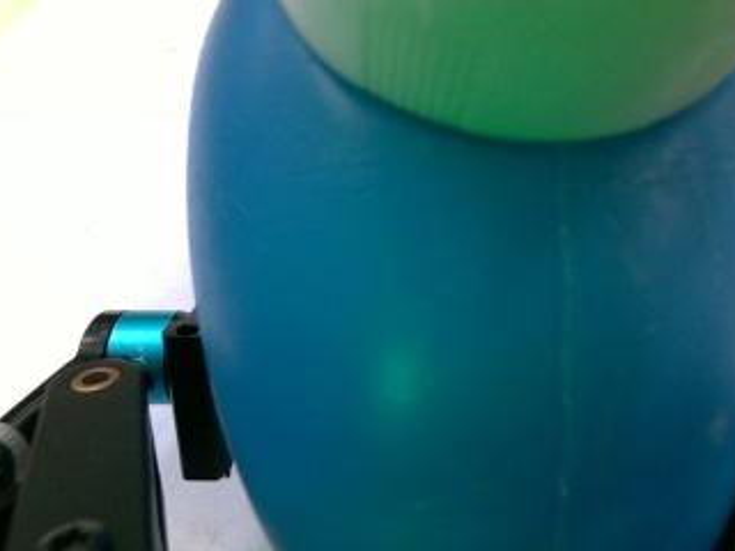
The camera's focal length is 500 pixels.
measured distance the point at [341, 288] to the bottle at [485, 322] = 0.7 in.
the point at [253, 444] ↔ the point at [299, 255] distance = 1.1 in.
the bottle at [485, 322] depth (from camera) = 2.3 in.
lens-to-point at [299, 255] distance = 2.5 in.
